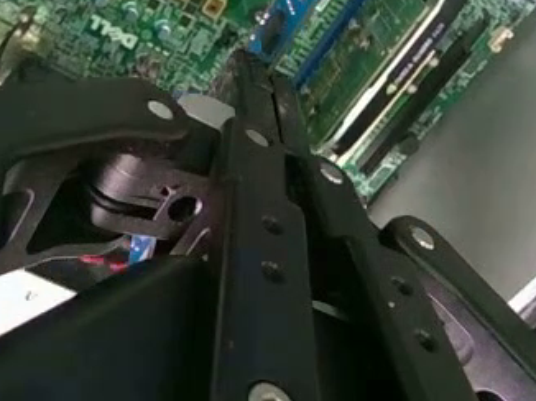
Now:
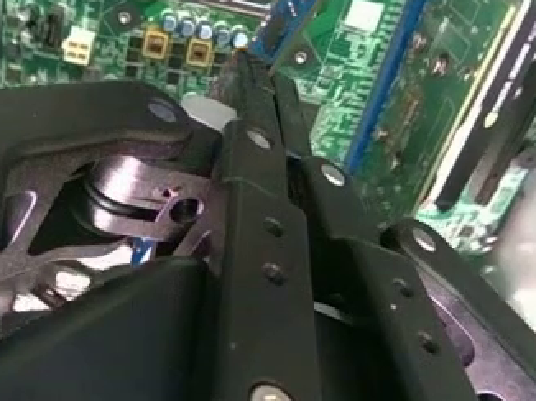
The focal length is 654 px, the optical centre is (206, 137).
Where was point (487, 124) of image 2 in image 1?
[388, 92]
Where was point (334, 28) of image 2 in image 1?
hidden
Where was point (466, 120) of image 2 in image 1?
[374, 84]
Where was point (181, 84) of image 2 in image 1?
[159, 11]
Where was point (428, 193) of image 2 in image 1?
[332, 135]
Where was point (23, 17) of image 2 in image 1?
out of view
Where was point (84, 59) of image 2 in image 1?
out of view
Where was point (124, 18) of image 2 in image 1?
out of view
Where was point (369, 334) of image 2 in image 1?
on the gripper
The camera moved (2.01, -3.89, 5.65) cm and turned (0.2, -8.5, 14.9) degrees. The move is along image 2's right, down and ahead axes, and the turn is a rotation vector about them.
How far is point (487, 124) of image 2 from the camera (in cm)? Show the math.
Same point in image 1: (388, 92)
Lens distortion: small
Corrected for the turn = (388, 92) rotated by (-0.2, 8.5, -14.9) degrees = (478, 31)
Parallax in y = 31 - 124 = -93 px
Pixels from centre = 31 - 137 = -106 px
Depth = (focal length * move down - pixels from centre * move ahead) / parallax = (654 * (-3.89) - (-106) * 5.65) / (-93) = (-2544.06 - (-598.9)) / (-93) = -1945.16 / (-93) = 20.9 cm
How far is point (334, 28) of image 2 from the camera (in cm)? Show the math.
Same point in image 1: hidden, so can't triangulate
Depth by eye: about 26.8 cm
